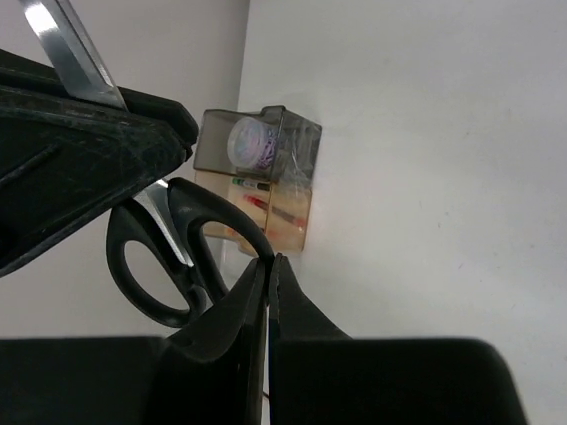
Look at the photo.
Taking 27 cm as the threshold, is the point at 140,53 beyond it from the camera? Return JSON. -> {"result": true}
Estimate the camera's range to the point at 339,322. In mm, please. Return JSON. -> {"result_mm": 415}
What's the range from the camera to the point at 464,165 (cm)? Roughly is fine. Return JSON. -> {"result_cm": 33}
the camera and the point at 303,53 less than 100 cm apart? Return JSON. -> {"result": true}
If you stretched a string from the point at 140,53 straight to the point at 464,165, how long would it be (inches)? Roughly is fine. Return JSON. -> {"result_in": 16}
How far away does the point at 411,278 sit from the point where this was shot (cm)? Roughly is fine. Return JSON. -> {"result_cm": 36}
